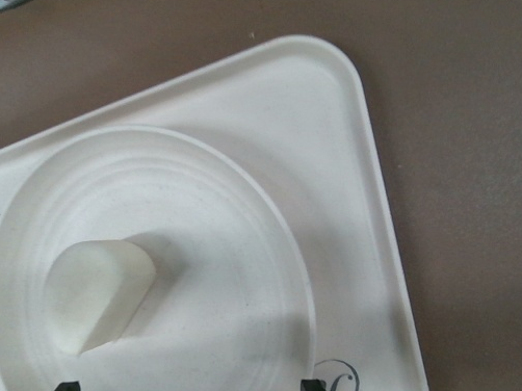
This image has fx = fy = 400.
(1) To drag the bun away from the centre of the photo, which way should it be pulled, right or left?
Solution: Left
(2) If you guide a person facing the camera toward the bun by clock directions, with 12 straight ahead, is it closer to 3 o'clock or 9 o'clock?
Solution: 3 o'clock
